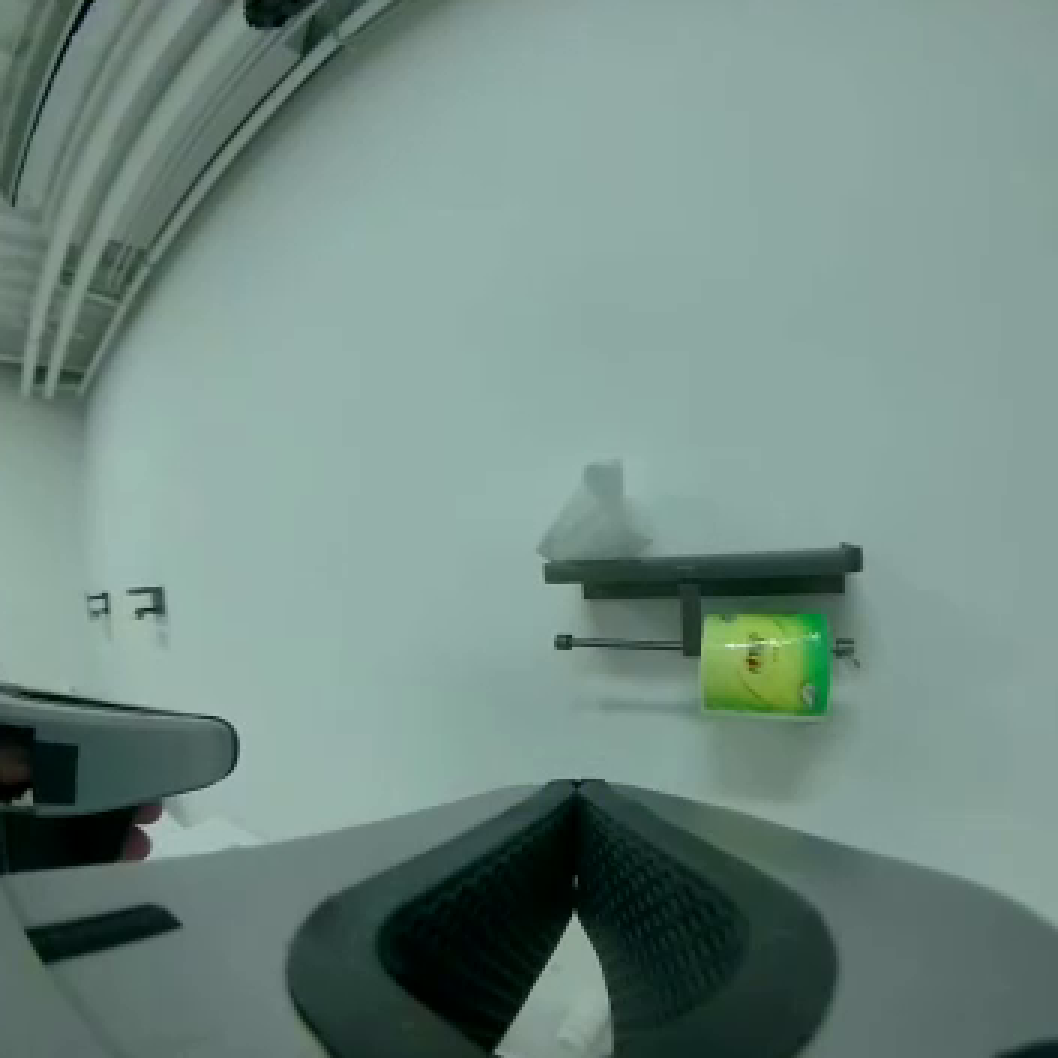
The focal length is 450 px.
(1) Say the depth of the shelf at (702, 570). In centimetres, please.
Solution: 38.3 cm
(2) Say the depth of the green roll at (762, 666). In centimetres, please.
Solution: 34.6 cm
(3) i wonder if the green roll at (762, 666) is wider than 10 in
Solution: no
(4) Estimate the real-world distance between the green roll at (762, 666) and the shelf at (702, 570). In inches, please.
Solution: 3.7 in
